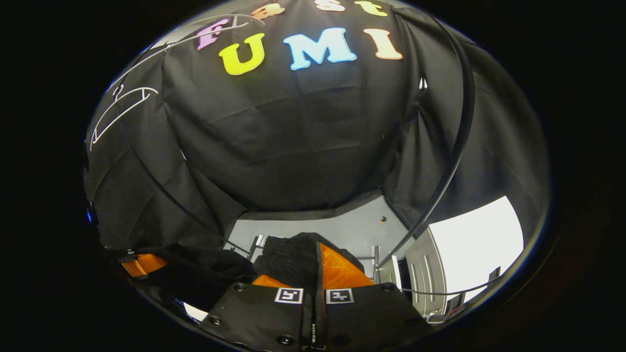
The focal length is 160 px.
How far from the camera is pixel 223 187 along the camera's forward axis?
96.2 centimetres

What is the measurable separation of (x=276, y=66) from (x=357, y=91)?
0.428m

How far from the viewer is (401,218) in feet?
2.905

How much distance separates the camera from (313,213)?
112.9 centimetres

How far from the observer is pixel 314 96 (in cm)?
65.4

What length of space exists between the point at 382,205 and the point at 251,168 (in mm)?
926

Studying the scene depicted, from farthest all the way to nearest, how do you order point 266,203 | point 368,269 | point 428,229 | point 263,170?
point 266,203 > point 263,170 > point 368,269 > point 428,229

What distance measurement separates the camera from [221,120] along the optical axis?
0.691m

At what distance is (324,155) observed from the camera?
34.08 inches

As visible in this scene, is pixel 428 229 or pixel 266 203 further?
pixel 266 203

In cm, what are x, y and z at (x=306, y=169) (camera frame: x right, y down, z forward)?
(-5.0, -6.4, 92.3)

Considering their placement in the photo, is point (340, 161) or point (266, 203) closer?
point (340, 161)

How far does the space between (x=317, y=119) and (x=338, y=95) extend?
176mm

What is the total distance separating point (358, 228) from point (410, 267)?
1.876 feet

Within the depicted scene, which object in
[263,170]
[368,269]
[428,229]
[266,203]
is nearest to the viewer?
[428,229]

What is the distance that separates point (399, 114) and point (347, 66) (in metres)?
0.415

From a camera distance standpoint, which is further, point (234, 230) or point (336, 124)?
point (234, 230)

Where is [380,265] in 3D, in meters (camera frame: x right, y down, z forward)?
(0.305, 0.454, 0.585)

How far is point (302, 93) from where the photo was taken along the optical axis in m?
0.644

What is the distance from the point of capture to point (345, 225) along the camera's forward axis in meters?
0.991

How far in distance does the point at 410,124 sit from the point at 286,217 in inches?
44.11

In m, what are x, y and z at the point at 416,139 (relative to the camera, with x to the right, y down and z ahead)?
(0.608, -0.273, 0.776)

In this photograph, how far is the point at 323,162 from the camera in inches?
35.26
